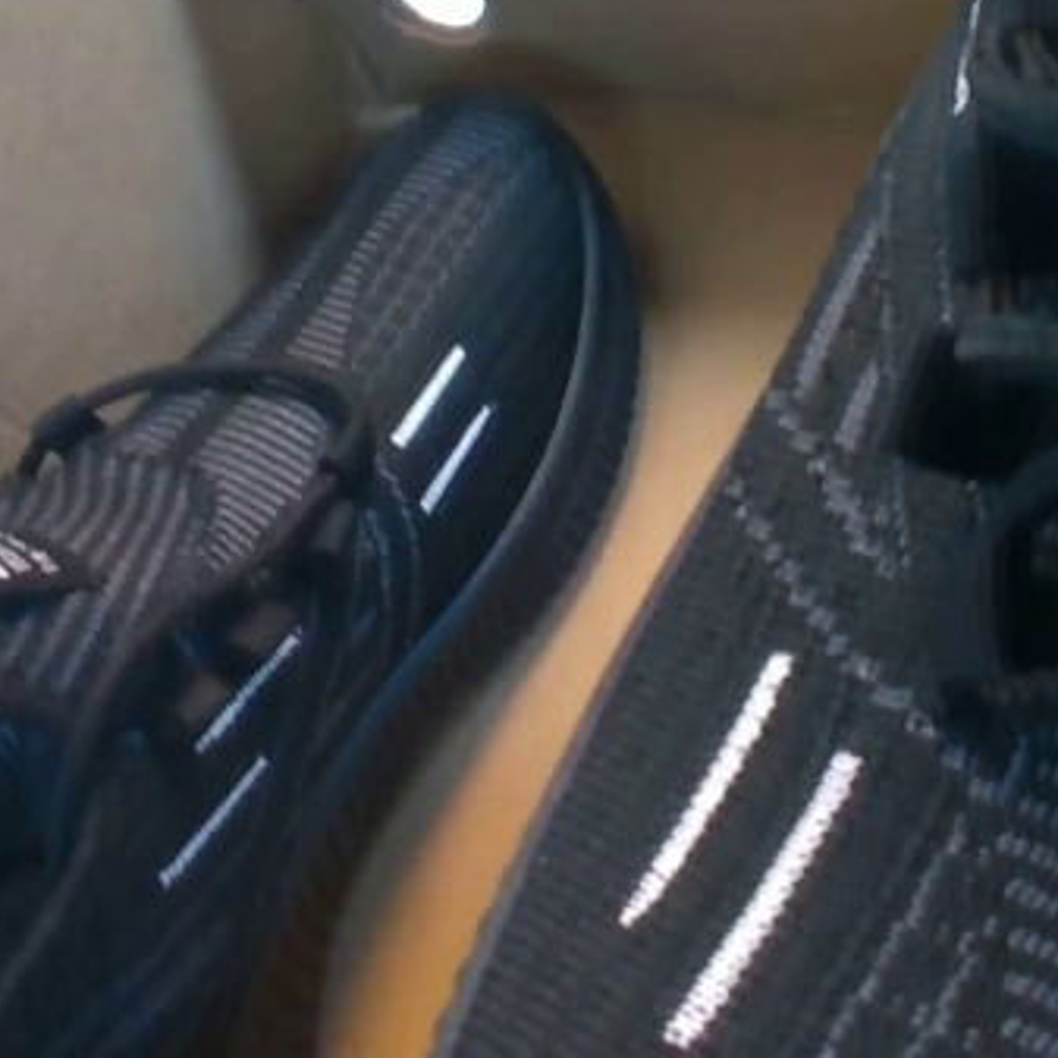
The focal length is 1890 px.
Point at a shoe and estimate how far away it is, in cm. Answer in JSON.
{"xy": [124, 711], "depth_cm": 30.7}
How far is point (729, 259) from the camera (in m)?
0.414
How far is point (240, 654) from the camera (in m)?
0.321
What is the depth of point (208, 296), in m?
0.439
